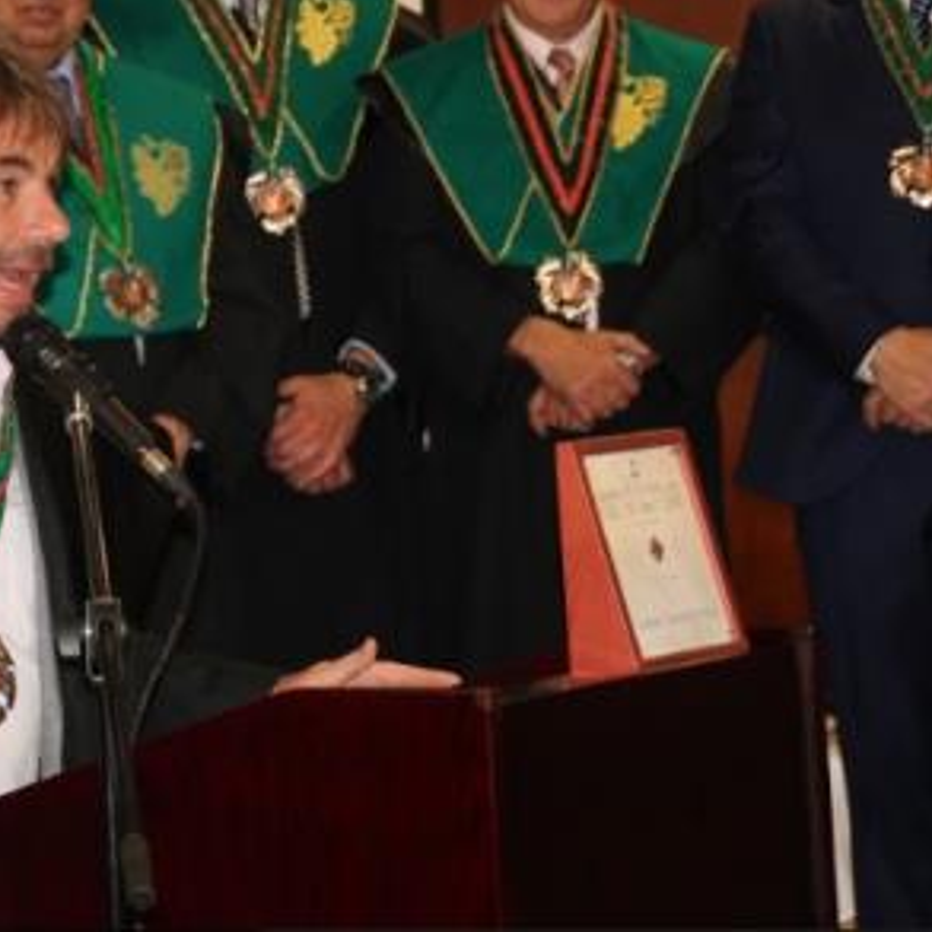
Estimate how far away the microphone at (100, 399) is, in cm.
491.2
